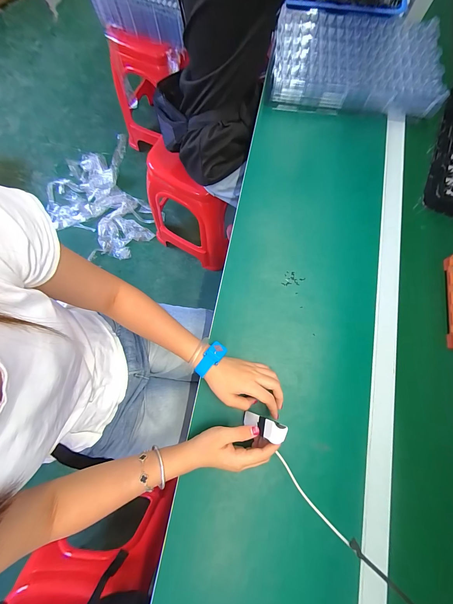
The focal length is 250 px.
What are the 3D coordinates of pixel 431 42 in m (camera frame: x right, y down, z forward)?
(0.461, -0.581, 0.560)

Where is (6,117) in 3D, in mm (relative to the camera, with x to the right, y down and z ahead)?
(-1134, -951, 1287)

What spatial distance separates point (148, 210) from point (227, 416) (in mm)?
1128

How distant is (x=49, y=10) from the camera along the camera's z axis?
1.419 meters

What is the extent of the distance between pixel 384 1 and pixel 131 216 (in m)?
1.108

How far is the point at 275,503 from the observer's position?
389mm

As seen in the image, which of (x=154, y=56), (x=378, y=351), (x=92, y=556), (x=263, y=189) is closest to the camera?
(x=378, y=351)

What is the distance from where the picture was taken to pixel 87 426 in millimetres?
431

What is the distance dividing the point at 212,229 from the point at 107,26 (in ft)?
2.673

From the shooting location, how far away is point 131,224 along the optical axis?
1236 mm

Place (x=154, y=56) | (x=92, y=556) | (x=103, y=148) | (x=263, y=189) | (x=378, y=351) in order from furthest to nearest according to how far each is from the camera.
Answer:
(x=103, y=148)
(x=154, y=56)
(x=92, y=556)
(x=263, y=189)
(x=378, y=351)

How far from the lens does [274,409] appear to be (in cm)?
38.6

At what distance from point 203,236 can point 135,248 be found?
0.392m

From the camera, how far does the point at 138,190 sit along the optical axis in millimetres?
1258

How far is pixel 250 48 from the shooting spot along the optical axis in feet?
1.620

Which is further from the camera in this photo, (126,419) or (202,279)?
(202,279)

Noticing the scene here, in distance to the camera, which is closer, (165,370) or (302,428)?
(302,428)

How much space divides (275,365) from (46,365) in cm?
33.5

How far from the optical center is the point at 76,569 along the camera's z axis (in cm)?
59.0

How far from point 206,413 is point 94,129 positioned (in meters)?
1.574

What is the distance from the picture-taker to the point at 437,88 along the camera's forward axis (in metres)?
0.530

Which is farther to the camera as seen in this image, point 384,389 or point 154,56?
point 154,56

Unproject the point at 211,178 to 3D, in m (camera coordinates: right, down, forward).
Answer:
(-0.041, -0.334, 0.672)
